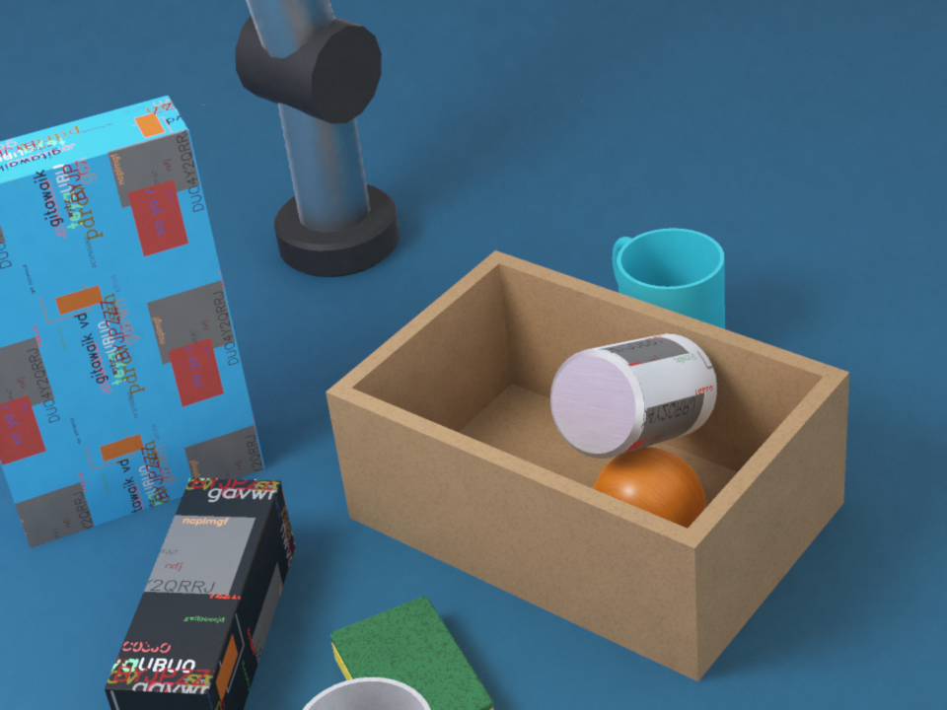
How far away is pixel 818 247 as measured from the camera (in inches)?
59.38

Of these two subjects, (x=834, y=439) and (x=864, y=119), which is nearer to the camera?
(x=834, y=439)

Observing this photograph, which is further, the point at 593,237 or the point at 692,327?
the point at 593,237

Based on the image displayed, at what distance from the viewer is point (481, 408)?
4.492ft

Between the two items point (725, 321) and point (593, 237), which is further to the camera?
point (593, 237)

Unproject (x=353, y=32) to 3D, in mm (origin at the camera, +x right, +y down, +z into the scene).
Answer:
(-99, -266, 1434)

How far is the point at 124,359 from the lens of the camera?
4.066 feet

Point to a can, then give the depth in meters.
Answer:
(632, 394), 1.145 meters

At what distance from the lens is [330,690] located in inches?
40.19

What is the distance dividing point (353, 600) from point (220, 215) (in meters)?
0.542

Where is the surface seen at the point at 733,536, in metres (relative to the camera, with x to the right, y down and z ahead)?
(0.165, 0.115, 1.105)

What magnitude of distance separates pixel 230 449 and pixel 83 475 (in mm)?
111

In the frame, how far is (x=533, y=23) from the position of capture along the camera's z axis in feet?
6.215

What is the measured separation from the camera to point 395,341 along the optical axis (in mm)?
1257

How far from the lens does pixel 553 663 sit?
115.8cm

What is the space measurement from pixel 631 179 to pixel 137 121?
1.916 ft

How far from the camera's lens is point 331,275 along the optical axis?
153.8 centimetres

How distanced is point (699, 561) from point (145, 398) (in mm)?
434
